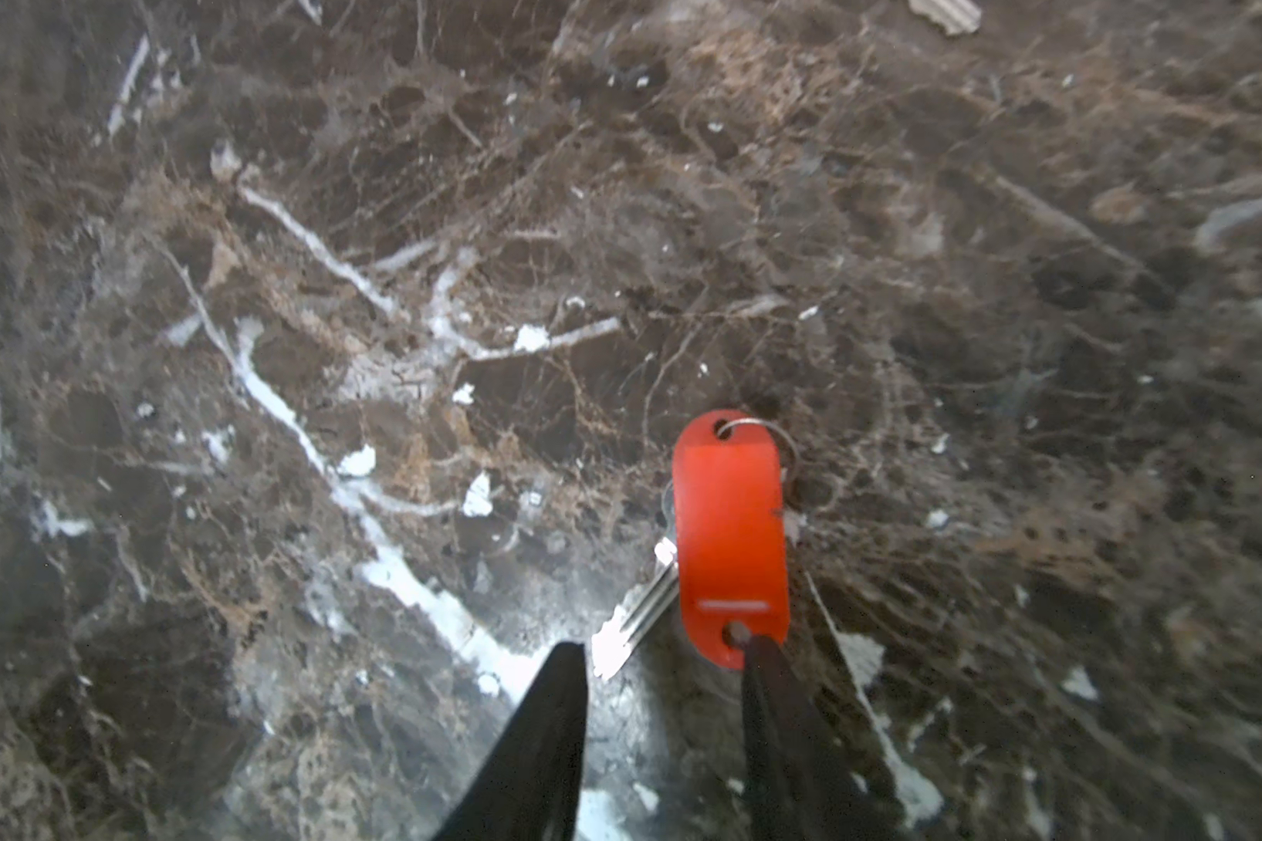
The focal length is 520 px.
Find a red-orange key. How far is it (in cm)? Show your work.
Location: (725, 472)
Edge pixels: (677, 542), (783, 536)
Size in the image = √((783 − 677)² + (542 − 536)²) = 106 px
Real size ≈ 2.1 cm
Depth = focal length × real size / size in the image = 520 × 2.1 / 106 = 10.3 cm
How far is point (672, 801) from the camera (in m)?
0.106
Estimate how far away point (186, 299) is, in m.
0.171
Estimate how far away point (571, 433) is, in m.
0.126
